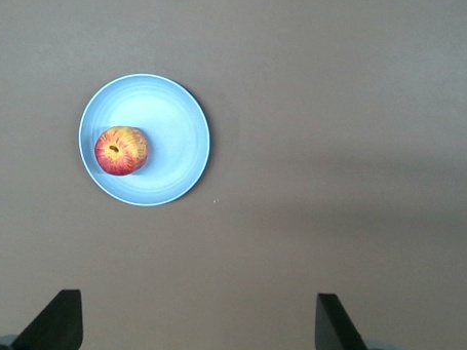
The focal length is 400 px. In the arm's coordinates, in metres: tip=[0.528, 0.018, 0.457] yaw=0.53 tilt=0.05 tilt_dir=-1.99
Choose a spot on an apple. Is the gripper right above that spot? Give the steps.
Apple: pixel (122, 148)
Going straight down, the gripper lands at: (231, 170)
Offset right in the picture ≈ -0.151 m
Offset up in the picture ≈ 0.042 m
Picture right, in the arm's axes = (cos(yaw), sin(yaw)) = (cos(0.53), sin(0.53)) = (0.863, 0.506)
Picture up, in the arm's axes = (-sin(yaw), cos(yaw)) = (-0.506, 0.863)
Move = offset right · picture right + offset up · picture up = -0.151 · (0.863, 0.506) + 0.042 · (-0.506, 0.863) = (-0.152, -0.040) m
Target = tip + move = (0.528, 0.018) + (-0.152, -0.040) = (0.376, -0.022) m
Distance to move = √((-0.152)² + (-0.040)²) = 0.157 m
Lined up (within 0.02 m)? 0.157 ≥ 0.02, so no
